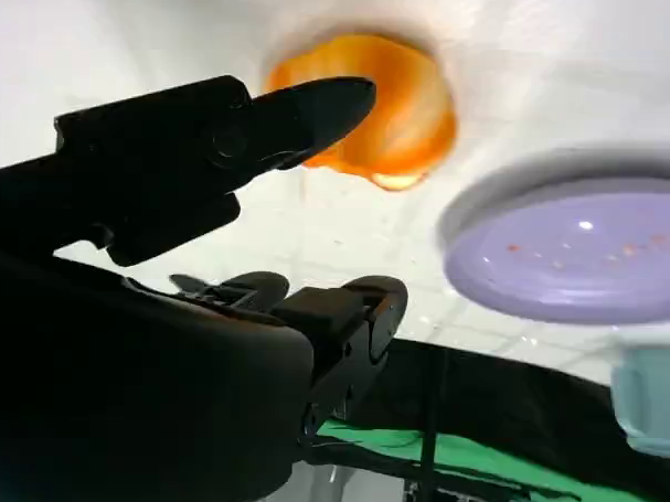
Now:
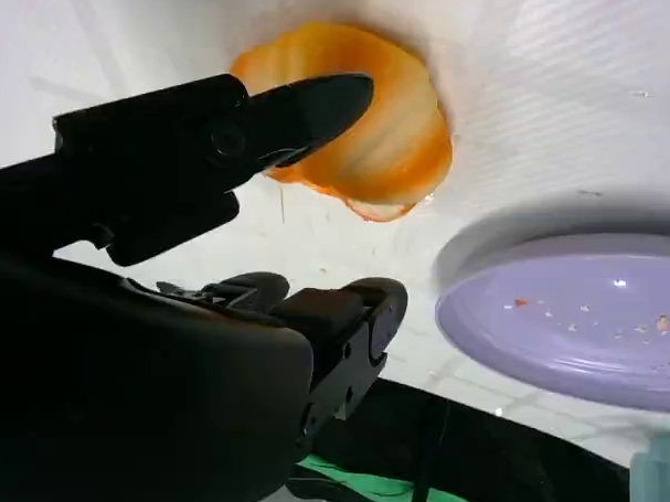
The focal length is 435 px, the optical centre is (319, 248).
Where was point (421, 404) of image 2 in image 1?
[420, 359]
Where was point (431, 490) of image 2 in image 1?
[438, 435]
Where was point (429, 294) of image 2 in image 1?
[436, 250]
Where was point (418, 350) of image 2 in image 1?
[424, 304]
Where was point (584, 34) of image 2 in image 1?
[558, 29]
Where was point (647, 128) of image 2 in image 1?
[609, 95]
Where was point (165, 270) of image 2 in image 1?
[182, 261]
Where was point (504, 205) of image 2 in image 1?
[499, 167]
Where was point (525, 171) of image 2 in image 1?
[516, 137]
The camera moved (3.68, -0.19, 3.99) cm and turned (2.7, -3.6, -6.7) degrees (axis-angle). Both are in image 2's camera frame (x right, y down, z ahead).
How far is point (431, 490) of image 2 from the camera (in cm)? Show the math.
Match in image 1: (438, 435)
Lens distortion: small
With the camera's turn undone = (438, 435) rotated by (-2.7, 3.6, 6.7) degrees = (446, 478)
Parallax in x = 446 - 431 = 15 px
Pixels from centre = 446 - 319 = 127 px
Depth = (focal length × move right - pixels from centre × move ahead) / parallax = (435 × 3.68 - 127 × 3.99) / 15 = (1600.8 - 506.73) / 15 = 1094.07 / 15 = 72.9 cm
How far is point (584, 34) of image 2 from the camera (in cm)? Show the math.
Match in image 1: (558, 29)
Lens distortion: small
With the camera's turn undone = (558, 29) rotated by (-2.7, 3.6, 6.7) degrees = (613, 77)
Parallax in y = 77 - 34 = 43 px
Pixels from centre = 77 - 248 = -171 px
Depth = (focal length × move down - pixels from centre × move ahead) / parallax = (435 × (-0.19) - (-171) × 3.99) / 43 = (-82.65 - (-682.29)) / 43 = 599.64 / 43 = 13.9 cm
